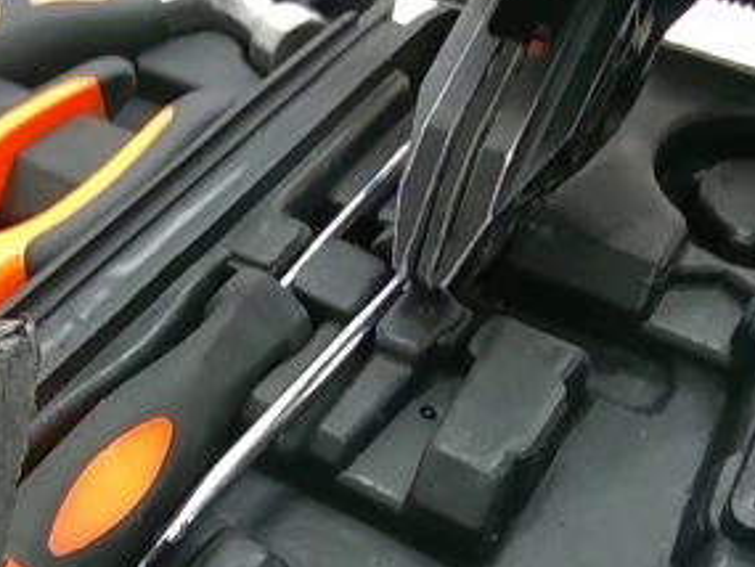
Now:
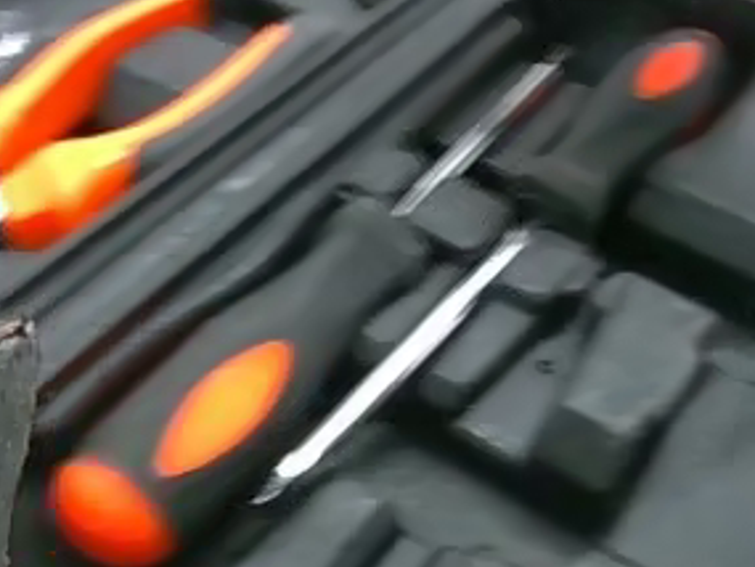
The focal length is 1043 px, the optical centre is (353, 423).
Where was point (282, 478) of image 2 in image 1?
[164, 545]
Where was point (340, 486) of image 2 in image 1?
[232, 545]
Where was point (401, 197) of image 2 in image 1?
[286, 263]
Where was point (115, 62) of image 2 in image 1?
[19, 157]
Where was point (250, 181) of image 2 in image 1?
[137, 264]
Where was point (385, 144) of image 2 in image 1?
[272, 212]
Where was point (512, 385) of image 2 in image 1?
[394, 434]
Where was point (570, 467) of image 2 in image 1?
[445, 507]
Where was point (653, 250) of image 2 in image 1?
[526, 291]
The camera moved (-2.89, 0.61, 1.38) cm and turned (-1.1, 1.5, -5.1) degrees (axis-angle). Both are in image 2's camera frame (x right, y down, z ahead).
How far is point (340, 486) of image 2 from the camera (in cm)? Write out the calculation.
In image 1: (232, 545)
Lens distortion: small
With the camera's turn undone = (232, 545) rotated by (1.1, -1.5, 5.1) degrees = (195, 513)
Parallax in x = 195 - 340 = -145 px
Pixels from centre = 195 - 353 = -158 px
Depth = (focal length * move right - pixels from centre * move ahead) / parallax = (1043 * (-2.89) - (-158) * 1.38) / (-145) = (-3014.27 - (-218.04)) / (-145) = -2796.23 / (-145) = 19.3 cm
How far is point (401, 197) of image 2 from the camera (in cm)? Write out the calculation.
In image 1: (286, 263)
Lens distortion: small
With the camera's turn undone = (286, 263) rotated by (1.1, -1.5, 5.1) degrees = (274, 236)
Parallax in x = 274 - 401 = -127 px
Pixels from centre = 274 - 353 = -79 px
Depth = (focal length * move right - pixels from centre * move ahead) / parallax = (1043 * (-2.89) - (-79) * 1.38) / (-127) = (-3014.27 - (-109.02)) / (-127) = -2905.25 / (-127) = 22.9 cm
